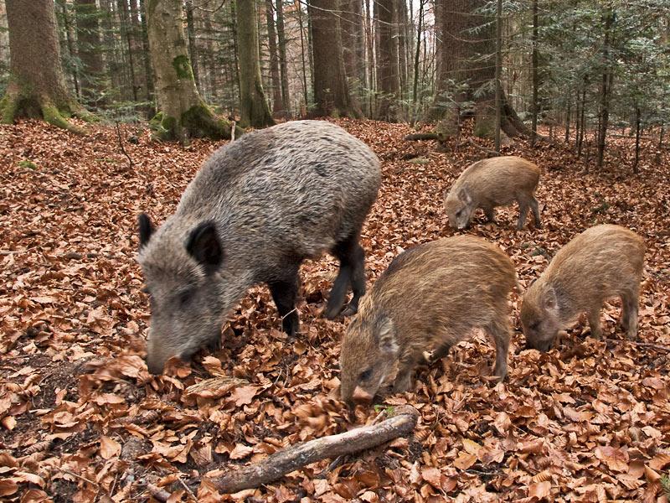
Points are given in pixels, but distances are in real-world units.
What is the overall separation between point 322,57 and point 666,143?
1325 cm

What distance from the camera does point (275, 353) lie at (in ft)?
15.4

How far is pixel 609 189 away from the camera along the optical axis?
37.6 feet

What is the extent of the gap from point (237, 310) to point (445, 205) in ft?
16.7

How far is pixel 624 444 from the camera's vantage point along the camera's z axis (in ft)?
11.9

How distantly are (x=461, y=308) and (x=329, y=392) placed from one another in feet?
4.34

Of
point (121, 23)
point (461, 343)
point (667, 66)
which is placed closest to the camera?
point (461, 343)

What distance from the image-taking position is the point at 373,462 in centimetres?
337

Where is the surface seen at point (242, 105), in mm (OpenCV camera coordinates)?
(-2959, -4672, 16203)

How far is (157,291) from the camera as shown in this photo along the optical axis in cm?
413

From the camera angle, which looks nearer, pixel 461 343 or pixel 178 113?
pixel 461 343

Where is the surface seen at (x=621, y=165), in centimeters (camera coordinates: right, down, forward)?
(765, -229, 1352)

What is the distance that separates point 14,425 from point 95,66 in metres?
22.8

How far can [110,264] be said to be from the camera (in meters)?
6.40

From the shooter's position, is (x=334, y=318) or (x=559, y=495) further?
(x=334, y=318)

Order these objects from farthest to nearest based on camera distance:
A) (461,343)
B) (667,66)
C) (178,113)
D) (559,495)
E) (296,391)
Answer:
(178,113), (667,66), (461,343), (296,391), (559,495)

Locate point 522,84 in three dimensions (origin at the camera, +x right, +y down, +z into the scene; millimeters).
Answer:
(8962, -8000, 24266)

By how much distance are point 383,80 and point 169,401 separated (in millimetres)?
24151

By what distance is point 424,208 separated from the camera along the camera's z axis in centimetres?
1020

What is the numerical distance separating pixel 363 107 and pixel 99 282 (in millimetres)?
23598

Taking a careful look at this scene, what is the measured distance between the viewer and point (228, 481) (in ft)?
10.1

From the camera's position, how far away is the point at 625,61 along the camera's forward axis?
11.2 metres

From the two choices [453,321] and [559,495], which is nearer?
[559,495]
